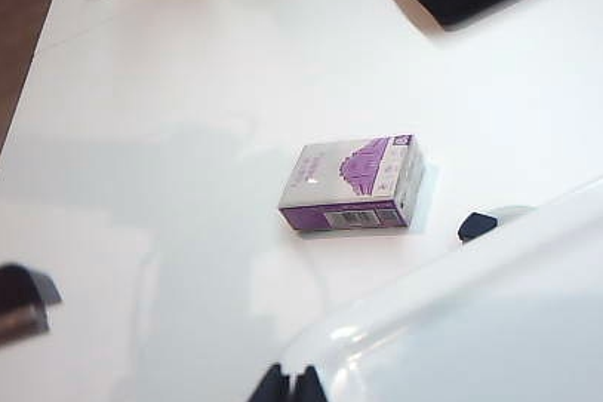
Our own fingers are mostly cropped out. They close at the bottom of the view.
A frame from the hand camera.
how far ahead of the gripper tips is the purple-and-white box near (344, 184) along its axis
Along where the gripper points, the separation between its tips and the purple-and-white box is 0.252 m.
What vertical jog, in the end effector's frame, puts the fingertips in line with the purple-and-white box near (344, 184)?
In the gripper's frame, the vertical correction needed to align with the purple-and-white box near (344, 184) is 0.147 m down.
